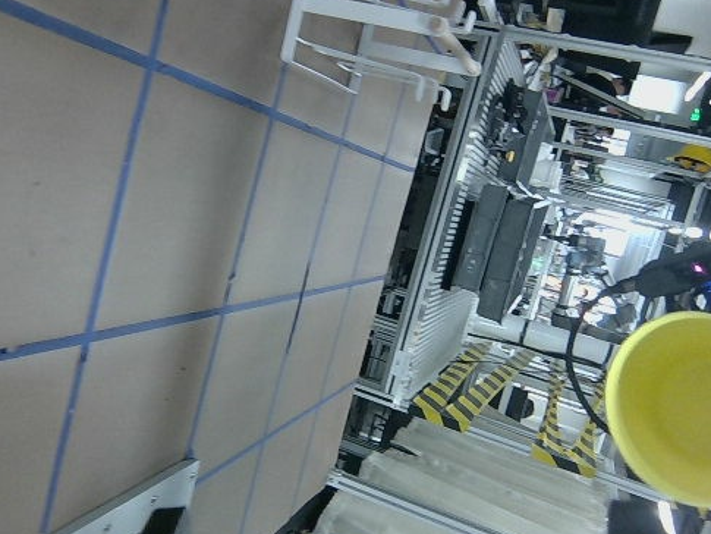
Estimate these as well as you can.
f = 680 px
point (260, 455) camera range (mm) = 1074
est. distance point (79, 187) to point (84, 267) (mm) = 71
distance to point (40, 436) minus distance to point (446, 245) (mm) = -1519
